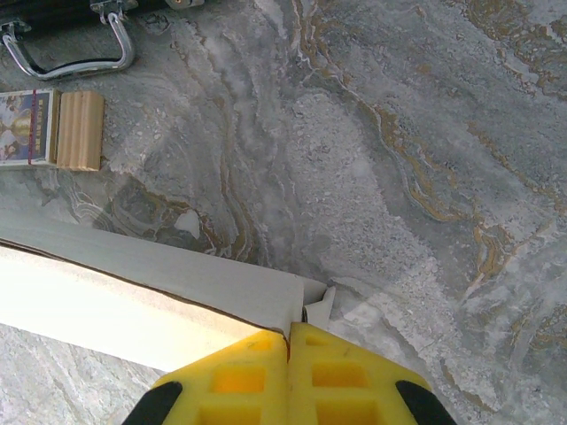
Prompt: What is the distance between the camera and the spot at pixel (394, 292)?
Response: about 21.6 cm

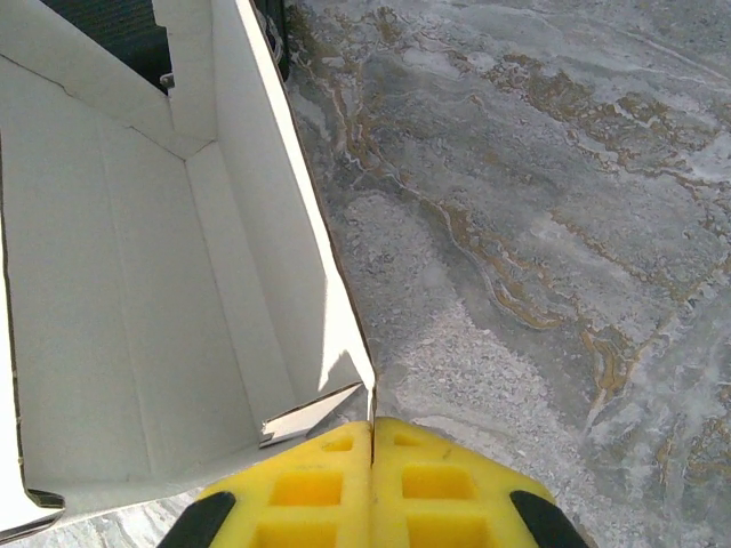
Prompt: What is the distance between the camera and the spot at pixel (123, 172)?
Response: about 19.6 cm

